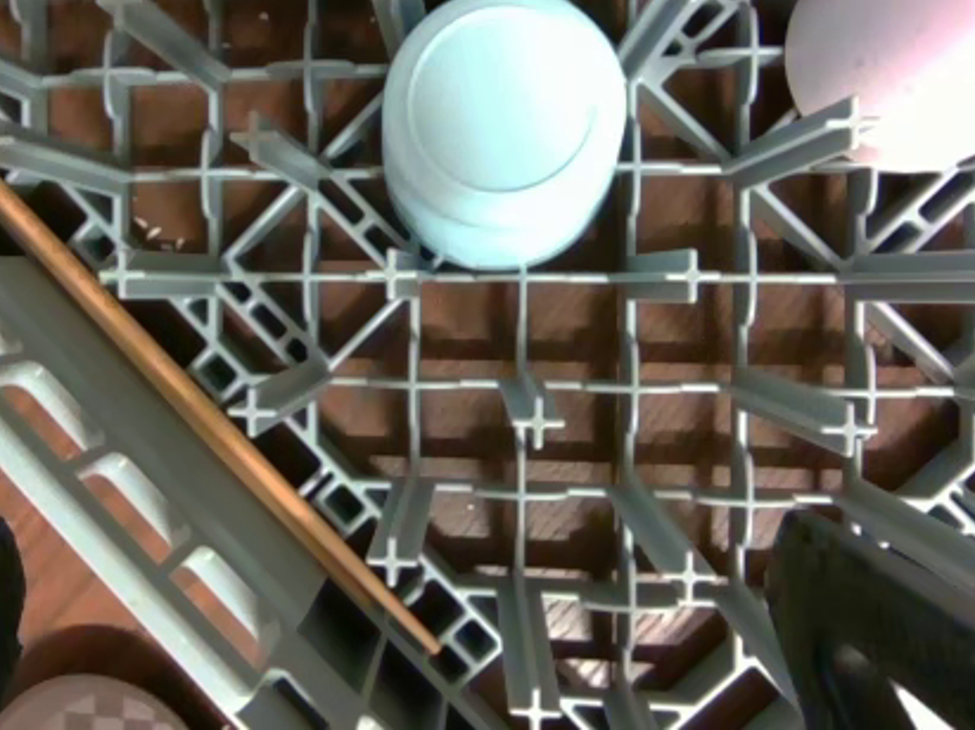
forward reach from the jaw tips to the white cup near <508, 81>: 111 millimeters.
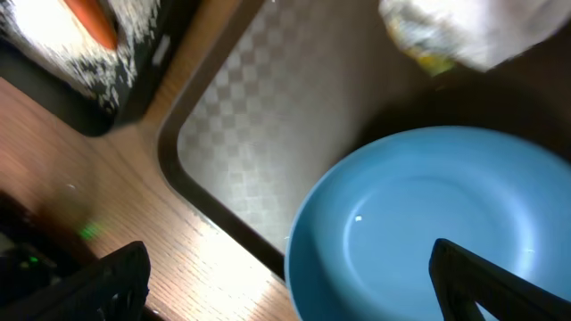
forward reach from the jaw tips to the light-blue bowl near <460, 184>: 122 millimeters.
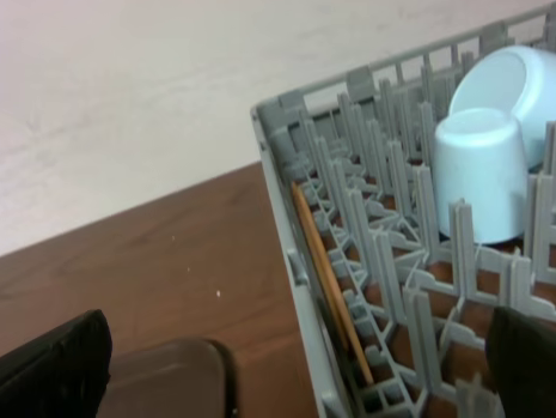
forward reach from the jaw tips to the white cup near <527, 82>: 253 millimeters.
